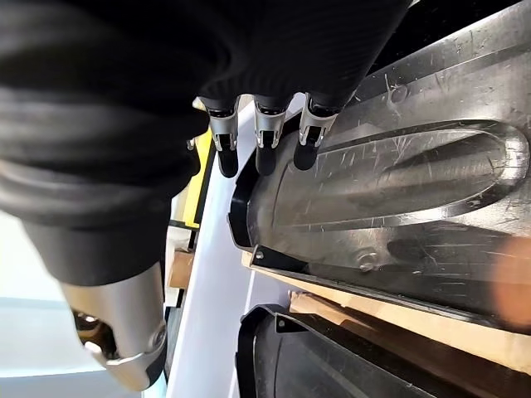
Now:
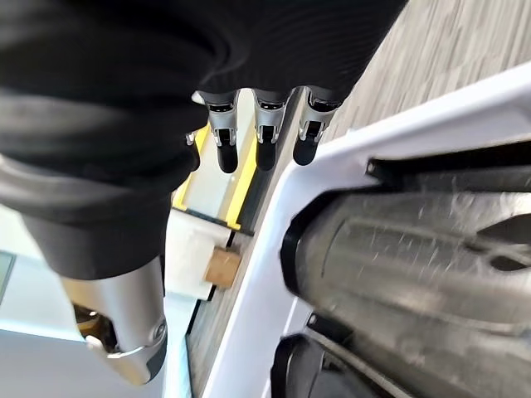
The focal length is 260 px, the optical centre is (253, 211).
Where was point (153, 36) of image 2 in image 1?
on the gripper
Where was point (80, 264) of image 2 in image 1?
on the gripper
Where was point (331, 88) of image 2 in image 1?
on the gripper
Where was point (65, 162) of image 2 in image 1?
on the gripper
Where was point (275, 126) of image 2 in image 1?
on the gripper
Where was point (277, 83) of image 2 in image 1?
on the gripper
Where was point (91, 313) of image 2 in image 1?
on the gripper
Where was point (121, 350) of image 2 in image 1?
on the gripper
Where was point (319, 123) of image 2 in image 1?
on the gripper
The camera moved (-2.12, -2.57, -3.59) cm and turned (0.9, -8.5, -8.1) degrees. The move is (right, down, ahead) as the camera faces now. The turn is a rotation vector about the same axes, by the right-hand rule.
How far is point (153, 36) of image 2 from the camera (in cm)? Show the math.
Same point in image 1: it moves with the camera, so can't triangulate
Depth by eye ≈ 4.4 cm
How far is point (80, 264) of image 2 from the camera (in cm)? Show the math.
Same point in image 1: it moves with the camera, so can't triangulate
Depth by eye ≈ 6.1 cm
